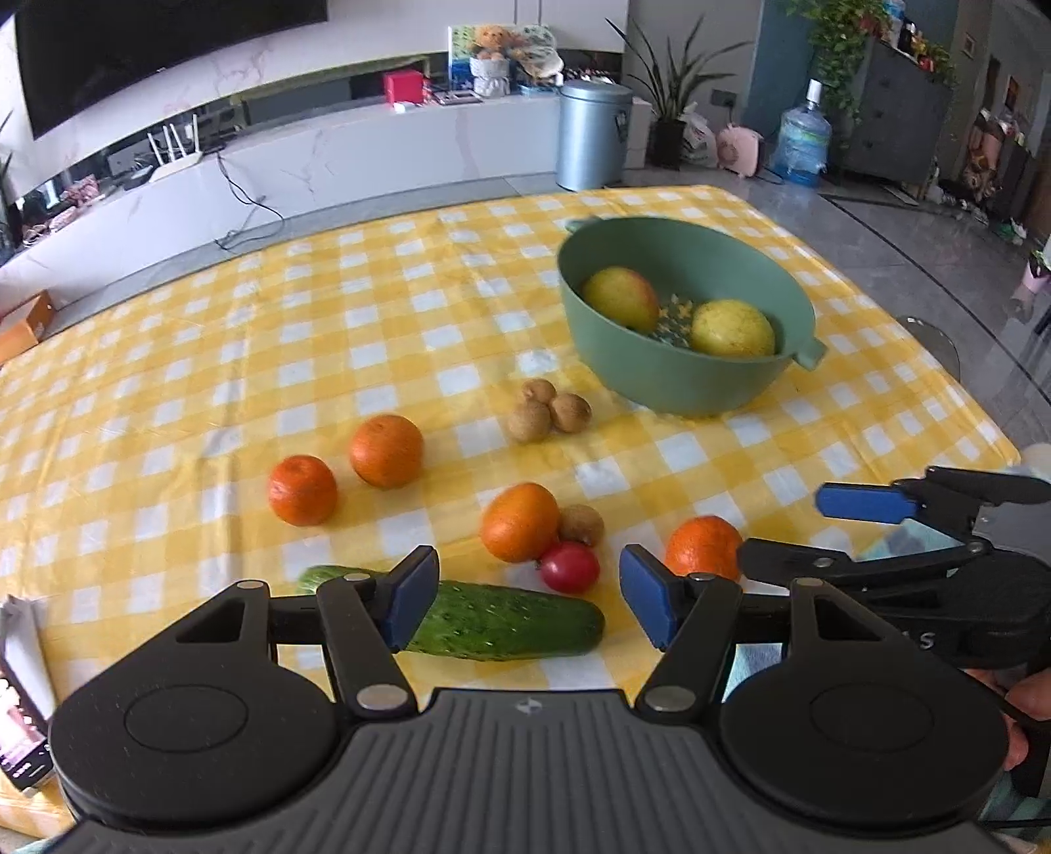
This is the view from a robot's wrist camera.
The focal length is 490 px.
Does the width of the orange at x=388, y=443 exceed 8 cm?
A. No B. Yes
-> A. No
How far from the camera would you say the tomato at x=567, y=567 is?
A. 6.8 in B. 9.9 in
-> B. 9.9 in
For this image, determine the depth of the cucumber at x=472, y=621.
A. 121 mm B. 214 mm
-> B. 214 mm
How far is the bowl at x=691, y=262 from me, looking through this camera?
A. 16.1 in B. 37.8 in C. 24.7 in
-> A. 16.1 in
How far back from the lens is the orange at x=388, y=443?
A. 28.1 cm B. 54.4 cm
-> A. 28.1 cm
